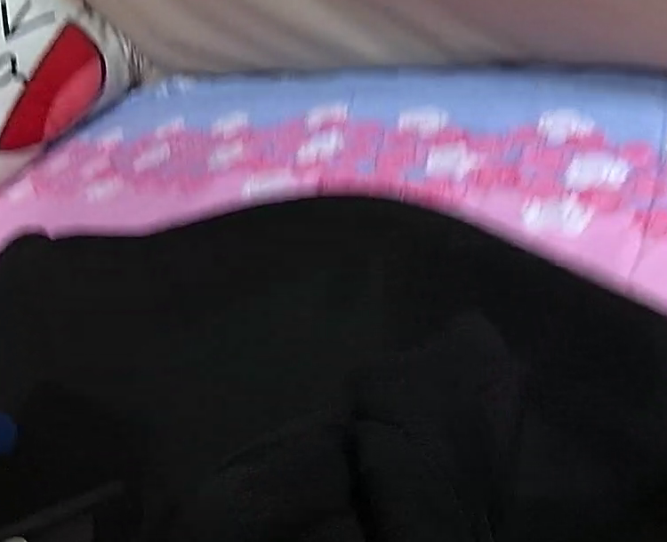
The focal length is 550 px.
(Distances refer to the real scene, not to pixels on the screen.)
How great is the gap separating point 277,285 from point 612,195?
0.184m

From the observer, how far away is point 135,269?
305 mm

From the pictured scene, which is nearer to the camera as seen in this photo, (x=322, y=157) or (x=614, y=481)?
(x=614, y=481)

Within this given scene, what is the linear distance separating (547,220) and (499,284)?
0.305ft

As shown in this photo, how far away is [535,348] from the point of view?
0.569 ft

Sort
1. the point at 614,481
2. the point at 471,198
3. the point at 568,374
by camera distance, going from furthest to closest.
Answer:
the point at 471,198, the point at 568,374, the point at 614,481

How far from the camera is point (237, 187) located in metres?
0.406

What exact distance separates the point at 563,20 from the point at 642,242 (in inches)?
7.87

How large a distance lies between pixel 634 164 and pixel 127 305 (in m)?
0.298

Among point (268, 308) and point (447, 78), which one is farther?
point (447, 78)

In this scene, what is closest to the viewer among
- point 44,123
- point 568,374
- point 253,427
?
point 568,374

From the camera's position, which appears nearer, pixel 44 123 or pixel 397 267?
pixel 397 267

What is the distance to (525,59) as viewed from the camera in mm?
407

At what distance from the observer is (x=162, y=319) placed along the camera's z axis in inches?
10.23

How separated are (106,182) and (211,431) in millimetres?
412

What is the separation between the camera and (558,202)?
0.280 metres

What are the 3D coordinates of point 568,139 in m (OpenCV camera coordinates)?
(0.147, -0.092, 0.327)

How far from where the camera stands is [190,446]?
0.196 metres

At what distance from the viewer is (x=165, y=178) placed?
1.558 ft

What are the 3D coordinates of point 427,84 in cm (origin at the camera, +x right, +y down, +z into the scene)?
(7.3, -16.1, 44.5)

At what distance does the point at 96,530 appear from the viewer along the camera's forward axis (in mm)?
139

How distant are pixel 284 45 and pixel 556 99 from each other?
28.1 cm

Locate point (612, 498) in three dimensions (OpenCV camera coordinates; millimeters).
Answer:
(78, 61, 128)
